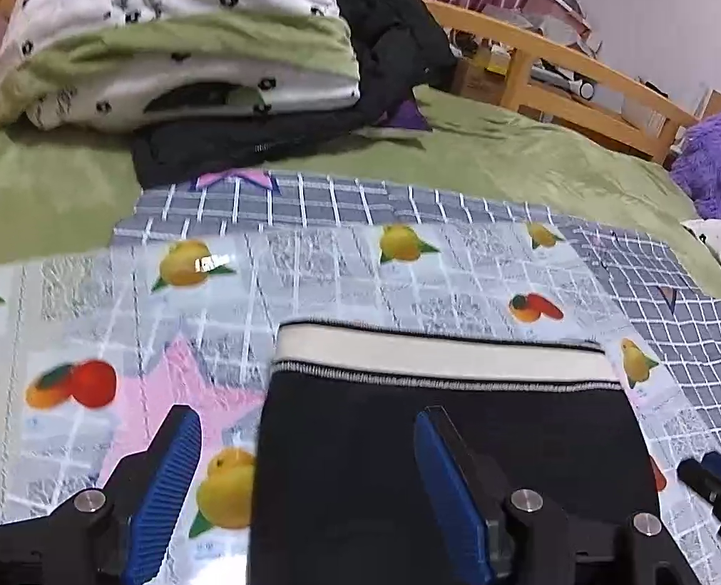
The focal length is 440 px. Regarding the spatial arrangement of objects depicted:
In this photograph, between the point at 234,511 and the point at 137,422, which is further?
the point at 137,422

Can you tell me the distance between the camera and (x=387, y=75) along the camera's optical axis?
26.85 inches

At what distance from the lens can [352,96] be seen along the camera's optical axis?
65.0 cm

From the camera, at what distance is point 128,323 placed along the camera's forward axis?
0.355 metres

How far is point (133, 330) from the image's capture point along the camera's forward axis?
35.2 cm

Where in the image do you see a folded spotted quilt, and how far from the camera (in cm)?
(172, 22), 47.8 cm

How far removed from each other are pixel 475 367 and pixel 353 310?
0.473 feet

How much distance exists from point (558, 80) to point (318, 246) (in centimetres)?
203.0

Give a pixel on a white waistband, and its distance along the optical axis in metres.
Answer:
[443, 360], 0.332 metres

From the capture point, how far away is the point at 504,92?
106.7 cm

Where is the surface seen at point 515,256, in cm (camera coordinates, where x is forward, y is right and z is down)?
(56.6, 20.9, -4.8)

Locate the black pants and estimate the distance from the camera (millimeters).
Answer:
(351, 485), 261 millimeters

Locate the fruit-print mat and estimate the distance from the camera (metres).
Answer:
[65,307], 0.345 metres

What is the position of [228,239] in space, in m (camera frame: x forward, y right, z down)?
(0.457, -0.141, -0.058)

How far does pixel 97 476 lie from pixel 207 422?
0.096 metres

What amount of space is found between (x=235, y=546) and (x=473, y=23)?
1.131m

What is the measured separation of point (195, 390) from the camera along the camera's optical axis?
327 mm

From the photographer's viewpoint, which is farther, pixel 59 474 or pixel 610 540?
pixel 59 474

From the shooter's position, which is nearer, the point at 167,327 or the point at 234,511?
the point at 234,511

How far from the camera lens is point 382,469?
0.892 feet

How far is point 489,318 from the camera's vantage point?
46.5 cm
